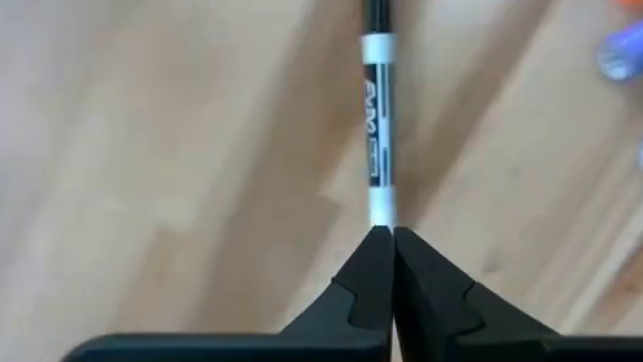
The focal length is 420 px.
Input: Of pixel (x=109, y=348) and pixel (x=152, y=38), is the latter farther from the camera? True or false?
Output: true
Input: Say the depth of pixel (x=638, y=91). Report lengths in cm.
Output: About 16.5 centimetres.
Input: Does the camera see pixel (x=400, y=206) from a shorter distance than pixel (x=410, y=255)? True or false?
Output: false
Input: If you measured straight from pixel (x=592, y=245) to pixel (x=400, y=206) with a ruler, what would you get? Report lengths in cm.
Output: Estimated: 8.8 centimetres.
Input: How far away does pixel (x=592, y=245) sit from the point where this was shot? Report lengths in cm.
Output: The depth is 17.8 centimetres.
Input: Camera-to-pixel (x=1, y=310) range? Report lengths in cm.
Output: It's roughly 21.0 centimetres from the lens.
Input: How far off is pixel (x=1, y=310) from pixel (x=109, y=348)? Report lengths in cm.
Output: Somewhere around 22.3 centimetres.
